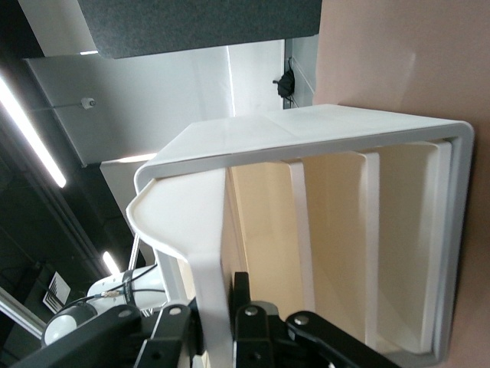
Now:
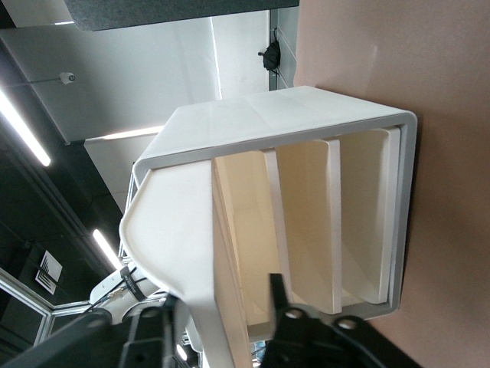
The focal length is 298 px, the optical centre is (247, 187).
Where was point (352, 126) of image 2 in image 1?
[395, 137]
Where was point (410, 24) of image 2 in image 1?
[461, 22]
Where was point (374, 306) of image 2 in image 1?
[416, 356]
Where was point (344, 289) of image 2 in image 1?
[378, 333]
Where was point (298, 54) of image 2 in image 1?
[318, 73]
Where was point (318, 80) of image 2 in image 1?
[341, 98]
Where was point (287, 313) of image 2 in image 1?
on the gripper
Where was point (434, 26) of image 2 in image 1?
out of view
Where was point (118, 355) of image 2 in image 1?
on the gripper
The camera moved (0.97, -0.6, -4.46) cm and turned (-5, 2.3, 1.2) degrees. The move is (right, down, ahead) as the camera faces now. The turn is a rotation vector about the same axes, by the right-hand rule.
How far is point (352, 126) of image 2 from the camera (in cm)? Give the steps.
Match in image 1: (395, 137)
Lens distortion: small
Without the rotation = (395, 137) rotated by (5, -2.3, -1.2) degrees = (382, 108)
Disparity in x = 382 − 352 = 30 px
Pixels from centre = 382 − 247 = 135 px
Depth = (focal length × move right − pixels from centre × move ahead) / disparity = (298 × 0.97 − 135 × (-4.46)) / 30 = (289.06 − (-602.1)) / 30 = 891.16 / 30 = 29.7 cm
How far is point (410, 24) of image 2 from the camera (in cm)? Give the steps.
Match in image 1: (461, 22)
Lens distortion: small
Without the rotation = (461, 22) rotated by (5, -2.3, -1.2) degrees = (450, -13)
Disparity in x = 450 − 410 = 40 px
Pixels from centre = 450 − 247 = 203 px
Depth = (focal length × move right − pixels from centre × move ahead) / disparity = (298 × 0.97 − 203 × (-4.46)) / 40 = (289.06 − (-905.38)) / 40 = 1194.44 / 40 = 29.9 cm
